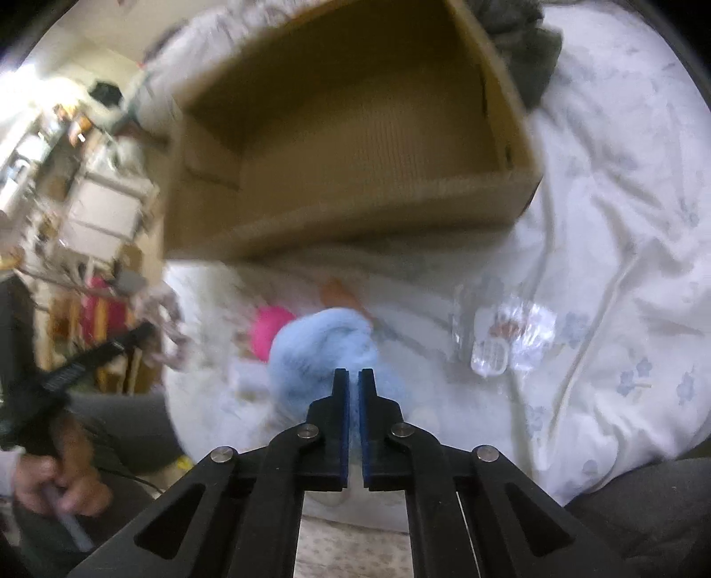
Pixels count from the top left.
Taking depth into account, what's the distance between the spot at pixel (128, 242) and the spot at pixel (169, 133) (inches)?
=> It comes to 89.6 inches.
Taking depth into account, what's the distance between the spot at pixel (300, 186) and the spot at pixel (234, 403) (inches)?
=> It comes to 8.8 inches.
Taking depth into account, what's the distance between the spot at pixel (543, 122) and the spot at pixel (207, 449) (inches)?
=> It comes to 18.7 inches.
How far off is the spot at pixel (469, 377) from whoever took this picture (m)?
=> 0.159 metres, roughly.
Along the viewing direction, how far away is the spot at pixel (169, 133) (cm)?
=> Around 40.5 centimetres.
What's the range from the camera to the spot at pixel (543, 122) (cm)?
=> Close to 15.5 centimetres.
